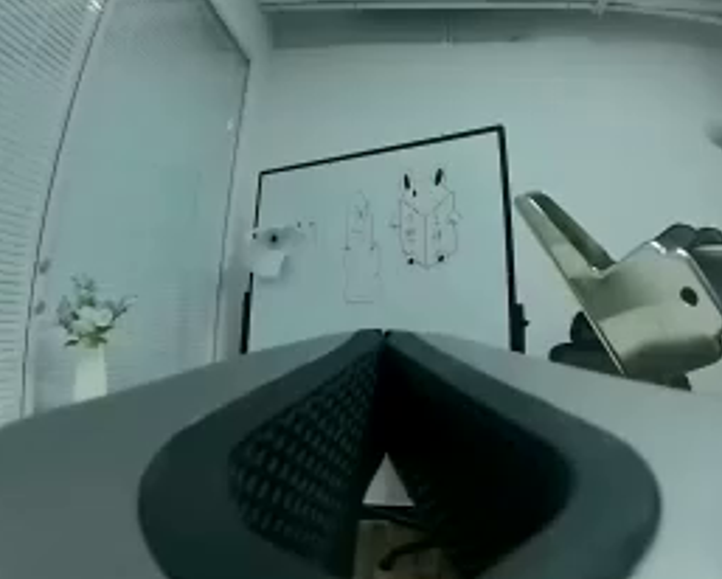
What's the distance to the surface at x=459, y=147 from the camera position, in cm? Close to 136 cm.
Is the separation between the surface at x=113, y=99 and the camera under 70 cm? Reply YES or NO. NO
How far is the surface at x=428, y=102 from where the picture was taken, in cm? Roughly 213 cm.
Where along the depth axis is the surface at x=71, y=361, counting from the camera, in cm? Somewhere near 112 cm.
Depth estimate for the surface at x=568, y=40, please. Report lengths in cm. 206 cm or so.
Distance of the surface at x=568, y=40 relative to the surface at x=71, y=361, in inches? That's roughly 111 in.
